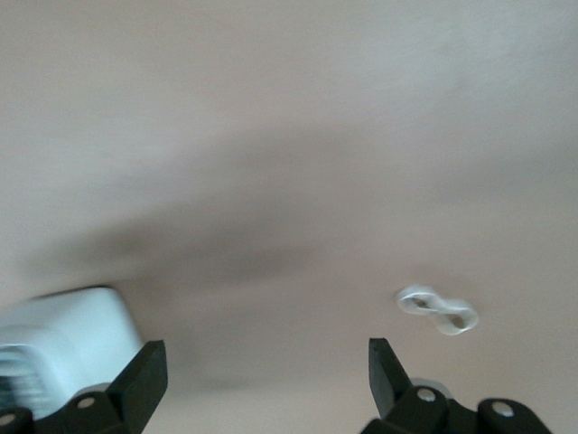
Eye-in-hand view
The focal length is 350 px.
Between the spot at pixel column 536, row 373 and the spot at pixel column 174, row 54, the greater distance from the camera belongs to the spot at pixel column 536, row 373.
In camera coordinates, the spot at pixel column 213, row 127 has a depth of 0.327 meters.
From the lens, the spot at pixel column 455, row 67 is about 0.286 meters away.
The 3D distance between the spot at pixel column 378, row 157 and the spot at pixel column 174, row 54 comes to 0.205 meters.
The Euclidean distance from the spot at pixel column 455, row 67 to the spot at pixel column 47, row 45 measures 0.365 meters.
